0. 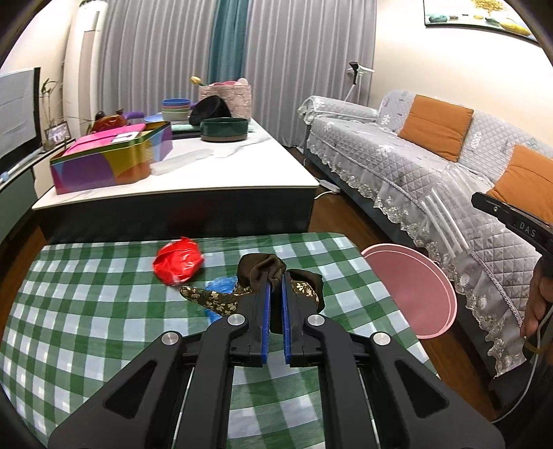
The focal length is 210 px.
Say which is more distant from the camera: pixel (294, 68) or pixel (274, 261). pixel (294, 68)
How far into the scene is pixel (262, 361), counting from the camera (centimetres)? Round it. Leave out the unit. 6
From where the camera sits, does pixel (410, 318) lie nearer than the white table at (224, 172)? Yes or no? No
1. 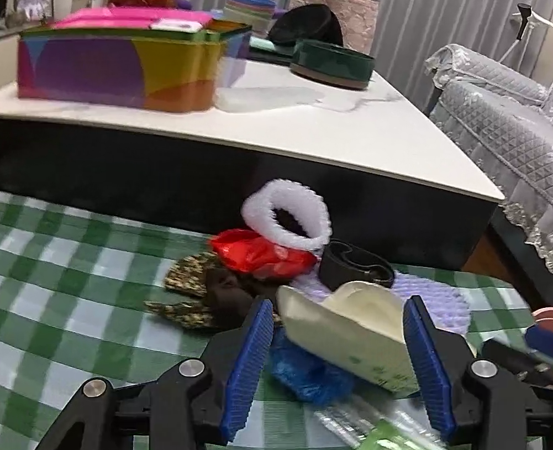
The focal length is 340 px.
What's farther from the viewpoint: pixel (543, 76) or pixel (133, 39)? pixel (543, 76)
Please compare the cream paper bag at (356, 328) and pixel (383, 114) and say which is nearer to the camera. cream paper bag at (356, 328)
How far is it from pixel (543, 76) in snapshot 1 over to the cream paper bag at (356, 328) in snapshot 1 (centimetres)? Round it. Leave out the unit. 246
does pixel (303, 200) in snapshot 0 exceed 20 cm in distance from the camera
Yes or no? Yes
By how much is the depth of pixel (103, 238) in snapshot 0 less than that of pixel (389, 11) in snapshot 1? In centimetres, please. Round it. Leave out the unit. 139
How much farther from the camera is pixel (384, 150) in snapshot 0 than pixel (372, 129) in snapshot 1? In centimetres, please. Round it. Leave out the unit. 47
